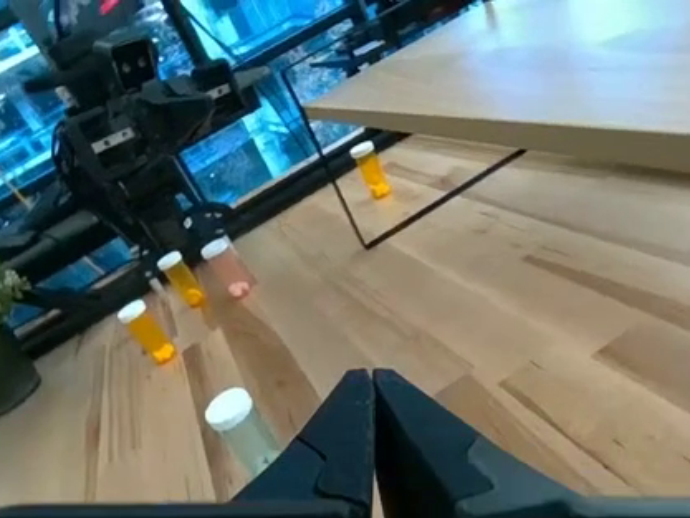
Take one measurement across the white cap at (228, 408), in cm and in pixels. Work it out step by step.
True size ≈ 2.6 cm
Opposite edges: (211, 426), (245, 393)
Size in the image = √((245 − 211)² + (426 − 393)²) = 47 px
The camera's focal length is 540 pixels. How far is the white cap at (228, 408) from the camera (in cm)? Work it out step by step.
Distance from the camera = focal length × true size ÷ size in the image = 540 × 2.6 ÷ 47 = 29.9 cm
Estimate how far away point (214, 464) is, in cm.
35.9
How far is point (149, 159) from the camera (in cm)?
57.7
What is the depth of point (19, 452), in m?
0.493
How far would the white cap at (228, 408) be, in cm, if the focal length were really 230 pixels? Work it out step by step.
Distance from the camera = focal length × true size ÷ size in the image = 230 × 2.6 ÷ 47 = 12.7 cm
